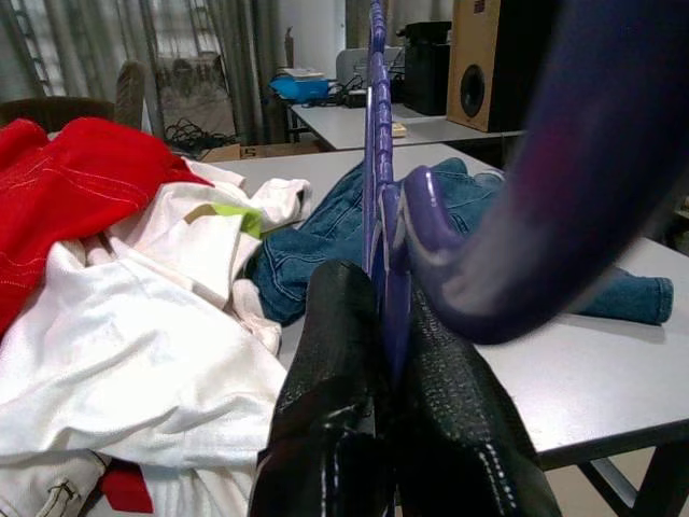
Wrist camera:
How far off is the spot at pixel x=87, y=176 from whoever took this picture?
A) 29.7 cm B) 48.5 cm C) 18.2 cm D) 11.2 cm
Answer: A)
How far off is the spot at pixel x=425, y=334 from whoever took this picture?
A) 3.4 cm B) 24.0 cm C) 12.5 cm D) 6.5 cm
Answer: D)
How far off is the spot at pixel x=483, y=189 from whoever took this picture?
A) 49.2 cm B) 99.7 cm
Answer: A)
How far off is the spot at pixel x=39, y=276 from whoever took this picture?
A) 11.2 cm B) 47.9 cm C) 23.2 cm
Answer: C)
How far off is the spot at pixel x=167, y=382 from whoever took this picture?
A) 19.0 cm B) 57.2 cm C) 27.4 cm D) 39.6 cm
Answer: A)
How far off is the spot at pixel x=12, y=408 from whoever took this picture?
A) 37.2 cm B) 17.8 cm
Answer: B)
